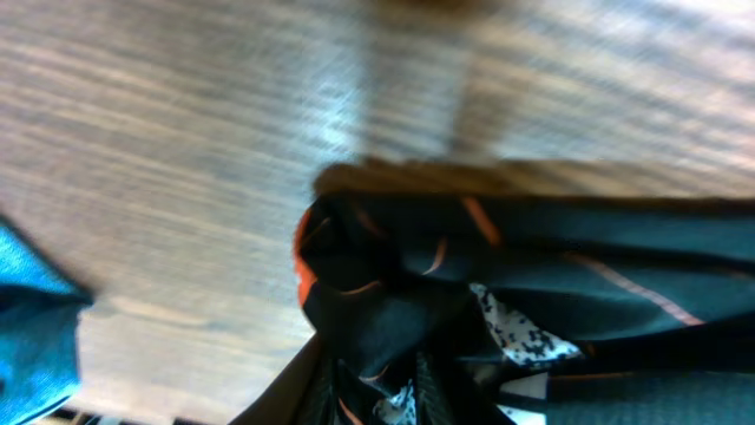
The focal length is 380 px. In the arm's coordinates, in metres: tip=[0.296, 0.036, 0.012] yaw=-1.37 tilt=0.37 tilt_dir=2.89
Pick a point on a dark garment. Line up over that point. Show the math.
Dark garment: at (470, 294)
Where the gripper would land: (388, 278)
Offset right in the image: about 0.021 m
Offset up in the image: about 0.016 m, ignoring height (the point only appears below the landing spot because of the viewpoint)
Image right, in the arm's axes = (cos(yaw), sin(yaw)) = (cos(-1.37), sin(-1.37)) = (0.199, -0.980)
Image up, in the arm's axes = (-sin(yaw), cos(yaw)) = (0.980, 0.199)
Move = offset right * image right + offset up * image up = 0.021 * (0.199, -0.980) + 0.016 * (0.980, 0.199) = (0.020, -0.017) m
New position = tip + move = (0.296, 0.036) + (0.020, -0.017) = (0.316, 0.019) m
Length of the move = sqrt(0.020^2 + (-0.017)^2) = 0.026 m
Lined up before the move (within 0.02 m)? 0.026 >= 0.02, so no
